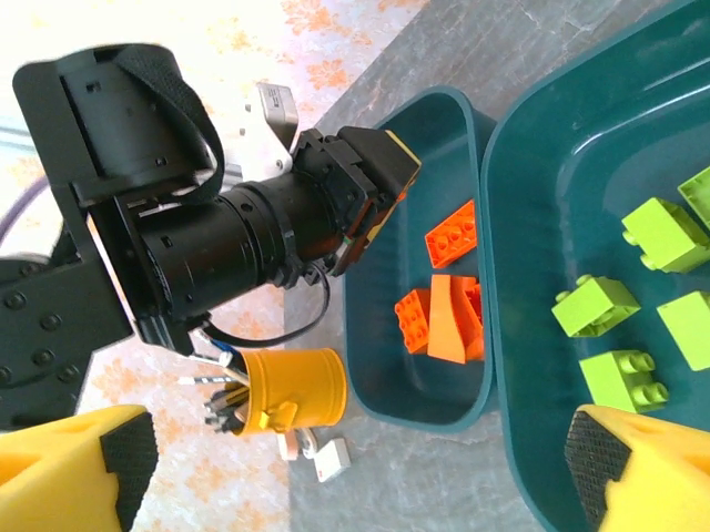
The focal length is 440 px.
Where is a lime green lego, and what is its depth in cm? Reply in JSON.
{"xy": [673, 244], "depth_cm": 20.5}
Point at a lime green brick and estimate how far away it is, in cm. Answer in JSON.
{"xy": [600, 304], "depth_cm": 23.3}
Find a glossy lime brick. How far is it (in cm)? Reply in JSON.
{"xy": [693, 191], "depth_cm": 22.0}
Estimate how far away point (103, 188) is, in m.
0.18
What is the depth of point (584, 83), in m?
0.23
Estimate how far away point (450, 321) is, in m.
0.32
